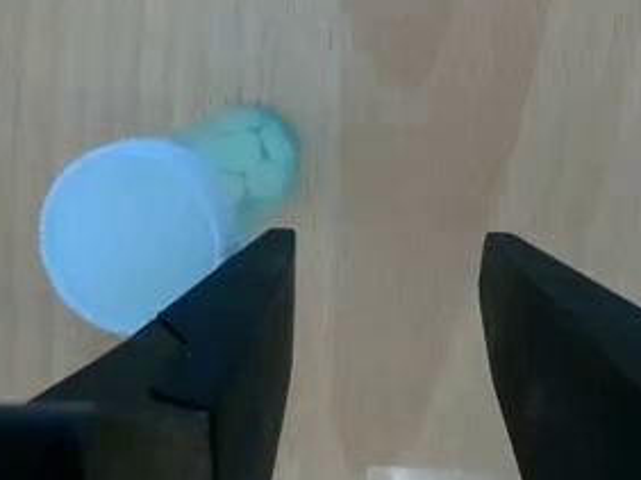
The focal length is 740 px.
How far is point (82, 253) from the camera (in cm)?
10.2
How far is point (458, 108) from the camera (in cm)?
15.2
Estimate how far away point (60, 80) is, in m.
0.165
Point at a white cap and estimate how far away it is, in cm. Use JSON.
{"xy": [139, 208], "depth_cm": 10.0}
